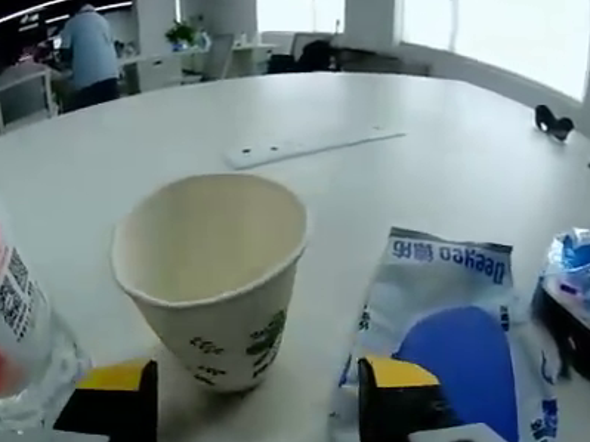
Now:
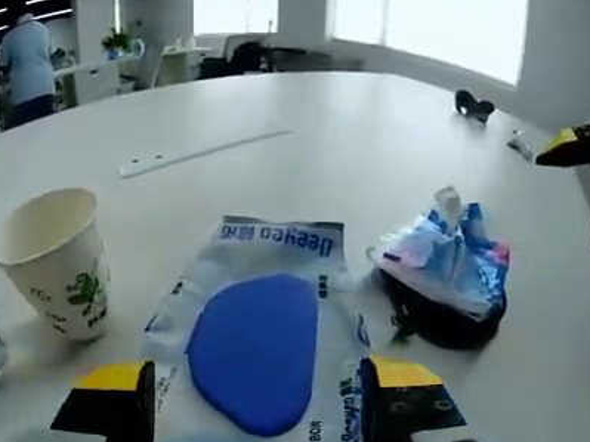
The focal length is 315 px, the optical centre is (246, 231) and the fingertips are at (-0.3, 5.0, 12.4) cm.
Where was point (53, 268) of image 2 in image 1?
[242, 309]
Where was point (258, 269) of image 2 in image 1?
[445, 298]
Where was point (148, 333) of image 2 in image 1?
[345, 386]
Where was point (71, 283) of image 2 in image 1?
[261, 327]
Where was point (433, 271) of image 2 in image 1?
out of view
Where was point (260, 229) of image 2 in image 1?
[439, 249]
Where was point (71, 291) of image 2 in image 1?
[256, 339]
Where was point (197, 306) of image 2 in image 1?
[392, 346]
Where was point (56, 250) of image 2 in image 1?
[261, 284]
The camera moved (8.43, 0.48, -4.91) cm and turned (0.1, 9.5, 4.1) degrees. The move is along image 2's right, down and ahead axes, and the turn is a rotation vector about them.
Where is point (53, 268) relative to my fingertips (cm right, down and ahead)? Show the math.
In image 1: (242, 309)
Lens distortion: too large to triangulate
Depth ≈ 13.5 cm
Right of the camera ≈ -9.6 cm
Down from the camera ≈ 1.8 cm
From the fingertips = (right, down, depth) - fingertips = (-9.6, 1.8, 13.5) - (-0.3, 5.0, 12.4) = (-9.3, -3.2, 1.1) cm
Between the fingers? no
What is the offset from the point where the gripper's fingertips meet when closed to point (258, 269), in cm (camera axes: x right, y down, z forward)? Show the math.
In image 1: (445, 298)
Lens distortion: too large to triangulate
Depth ≈ 22.5 cm
Right of the camera = (x - centre x) * depth / focal length = (258 - 246) * 22.5 / 315 = 0.9 cm
Down from the camera = (y - centre y) * depth / focal length = (269 - 231) * 22.5 / 315 = 2.7 cm
From the fingertips = (right, down, depth) - fingertips = (0.9, 2.7, 22.5) - (-0.3, 5.0, 12.4) = (1.2, -2.3, 10.1) cm
Between the fingers? no
